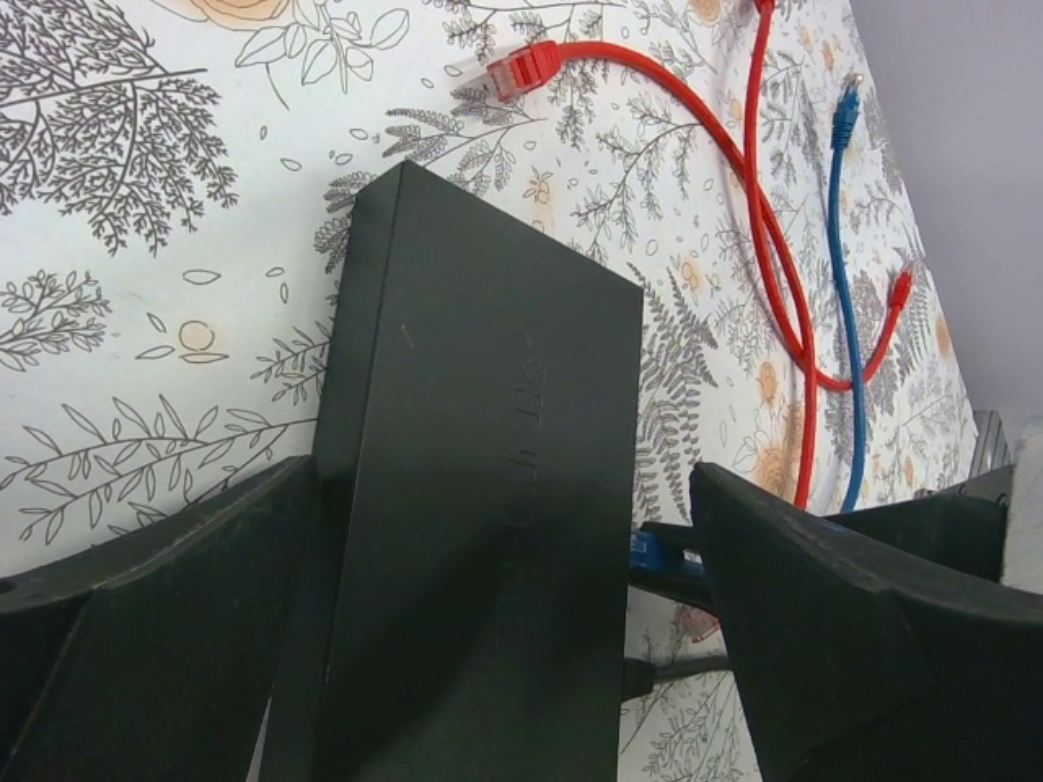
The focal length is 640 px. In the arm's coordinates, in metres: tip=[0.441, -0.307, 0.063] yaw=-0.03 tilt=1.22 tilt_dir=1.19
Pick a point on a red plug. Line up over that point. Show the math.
Red plug: pixel (527, 69)
Going straight down, the gripper lands at: (464, 477)
Error right in the picture ~ 0.024 m
Error up in the picture ~ 0.133 m
Picture right, in the arm's axes = (cos(yaw), sin(yaw)) = (cos(-0.03), sin(-0.03)) = (1.000, -0.030)
Picture up, in the arm's axes = (-sin(yaw), cos(yaw)) = (0.030, 1.000)
Move = error right * picture right + error up * picture up = 0.024 * (1.000, -0.030) + 0.133 * (0.030, 1.000) = (0.028, 0.132) m
Goal = tip + move = (0.441, -0.307) + (0.028, 0.132) = (0.469, -0.175) m
Distance to move = sqrt(0.028**2 + 0.132**2) = 0.135 m
Lined up before moving (within 0.02 m)? 0.135 >= 0.02, so no
